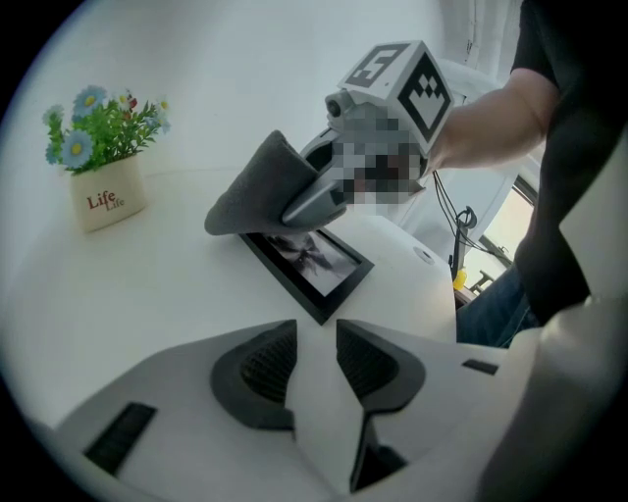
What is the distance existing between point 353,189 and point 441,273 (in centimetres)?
34.1

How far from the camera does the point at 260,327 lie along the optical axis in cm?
9.4

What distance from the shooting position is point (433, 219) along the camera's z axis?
1.23m

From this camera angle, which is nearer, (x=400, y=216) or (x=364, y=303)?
(x=364, y=303)

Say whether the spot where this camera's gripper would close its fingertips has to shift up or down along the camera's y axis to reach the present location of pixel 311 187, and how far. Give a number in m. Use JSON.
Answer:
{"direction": "up", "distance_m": 0.107}

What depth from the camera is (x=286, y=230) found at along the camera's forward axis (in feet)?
0.51

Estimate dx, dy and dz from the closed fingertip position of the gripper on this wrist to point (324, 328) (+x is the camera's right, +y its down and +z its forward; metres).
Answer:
(0.000, 0.014, 0.006)

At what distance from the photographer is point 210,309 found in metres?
0.10

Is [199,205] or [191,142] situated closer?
[199,205]

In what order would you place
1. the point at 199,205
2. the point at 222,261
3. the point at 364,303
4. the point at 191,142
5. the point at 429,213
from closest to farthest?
the point at 222,261
the point at 364,303
the point at 199,205
the point at 191,142
the point at 429,213

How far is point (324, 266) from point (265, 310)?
0.263 ft

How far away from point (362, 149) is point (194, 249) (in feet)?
0.60

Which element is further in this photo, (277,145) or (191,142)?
(191,142)

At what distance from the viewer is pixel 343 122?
0.11m

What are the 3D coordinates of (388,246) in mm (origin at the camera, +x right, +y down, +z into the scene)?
(152, -7, 287)

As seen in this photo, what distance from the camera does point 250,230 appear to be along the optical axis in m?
0.14

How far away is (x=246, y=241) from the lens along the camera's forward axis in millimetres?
160

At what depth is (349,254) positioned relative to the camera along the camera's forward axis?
0.20m

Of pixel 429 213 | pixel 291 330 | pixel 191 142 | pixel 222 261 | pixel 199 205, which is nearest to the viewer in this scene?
pixel 291 330

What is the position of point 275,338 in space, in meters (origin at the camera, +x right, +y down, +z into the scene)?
(-0.024, 0.055, 0.081)

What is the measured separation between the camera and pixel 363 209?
43.2cm

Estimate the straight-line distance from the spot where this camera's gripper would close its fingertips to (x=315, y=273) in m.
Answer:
0.05

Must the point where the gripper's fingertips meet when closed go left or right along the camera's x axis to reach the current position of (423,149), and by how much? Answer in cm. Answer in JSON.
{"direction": "right", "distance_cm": 7.8}

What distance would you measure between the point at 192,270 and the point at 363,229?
29.6 cm

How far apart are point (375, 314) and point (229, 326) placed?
5.46 inches

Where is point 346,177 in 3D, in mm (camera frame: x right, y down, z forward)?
(25, -56, 107)

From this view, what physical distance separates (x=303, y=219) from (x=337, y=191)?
3.9 cm
